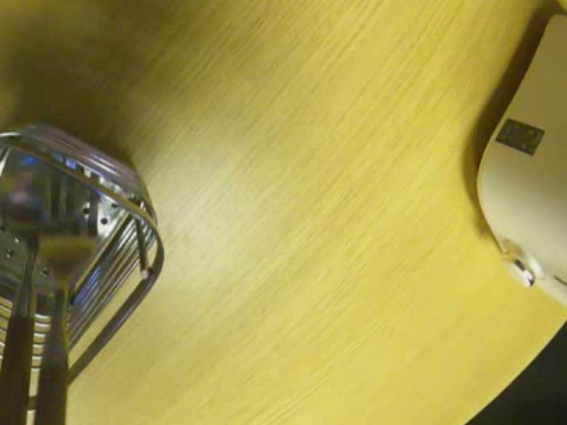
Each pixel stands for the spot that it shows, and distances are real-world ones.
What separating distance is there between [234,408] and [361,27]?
0.273 m

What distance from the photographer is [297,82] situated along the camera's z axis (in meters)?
0.229

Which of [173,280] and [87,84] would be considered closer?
[87,84]

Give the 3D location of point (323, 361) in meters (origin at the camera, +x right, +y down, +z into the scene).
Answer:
(0.031, 0.104, 0.282)

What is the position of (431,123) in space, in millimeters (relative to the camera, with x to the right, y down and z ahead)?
(94, -61, 262)

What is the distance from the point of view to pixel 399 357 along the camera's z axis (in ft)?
0.994

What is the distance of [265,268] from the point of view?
0.248 m

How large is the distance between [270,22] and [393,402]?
0.963 ft

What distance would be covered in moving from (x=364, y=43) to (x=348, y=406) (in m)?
0.262

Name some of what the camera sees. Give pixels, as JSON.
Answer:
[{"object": "fork", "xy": [52, 397]}, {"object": "wire cutlery holder", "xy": [24, 259]}]

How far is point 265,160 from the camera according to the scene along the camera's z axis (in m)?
0.233

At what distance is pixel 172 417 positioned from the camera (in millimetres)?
261

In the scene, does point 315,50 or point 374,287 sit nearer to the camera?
point 315,50

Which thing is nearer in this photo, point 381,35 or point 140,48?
point 140,48

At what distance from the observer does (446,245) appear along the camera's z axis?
28.8cm

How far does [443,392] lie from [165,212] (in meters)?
0.279

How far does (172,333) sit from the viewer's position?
0.795ft

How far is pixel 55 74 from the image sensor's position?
189 millimetres
